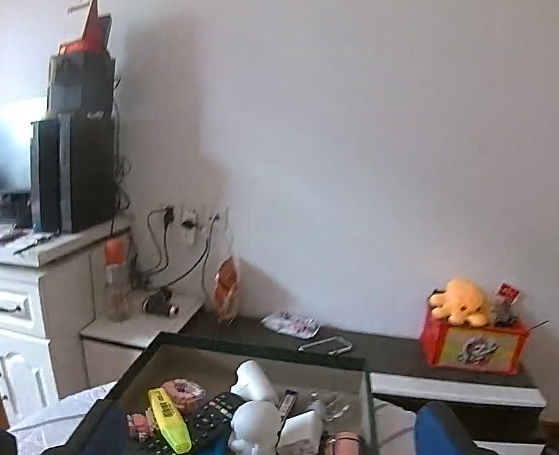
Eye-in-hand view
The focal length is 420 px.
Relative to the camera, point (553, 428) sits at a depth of 53.5 in.
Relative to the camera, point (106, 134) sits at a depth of 52.2 in.
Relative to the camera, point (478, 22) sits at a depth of 47.8 in.
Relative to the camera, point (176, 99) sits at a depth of 55.4 in.
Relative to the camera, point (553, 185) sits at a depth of 49.4 in.
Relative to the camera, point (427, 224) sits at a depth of 53.1 in.
